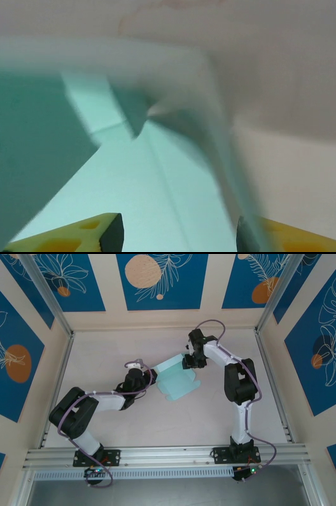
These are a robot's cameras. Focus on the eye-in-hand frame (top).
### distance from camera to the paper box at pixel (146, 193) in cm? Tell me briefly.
Roughly 14.4 cm.

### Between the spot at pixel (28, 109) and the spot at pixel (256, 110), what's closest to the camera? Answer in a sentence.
The spot at pixel (256, 110) is closest.

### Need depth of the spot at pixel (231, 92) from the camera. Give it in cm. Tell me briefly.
About 12.2 cm.

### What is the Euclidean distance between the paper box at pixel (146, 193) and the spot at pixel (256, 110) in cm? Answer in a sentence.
They're about 7.7 cm apart.

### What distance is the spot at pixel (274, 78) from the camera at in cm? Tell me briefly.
Depth: 11.7 cm.

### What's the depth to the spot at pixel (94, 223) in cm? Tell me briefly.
Approximately 8.0 cm.

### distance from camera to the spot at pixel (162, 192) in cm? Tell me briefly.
Approximately 14.2 cm.

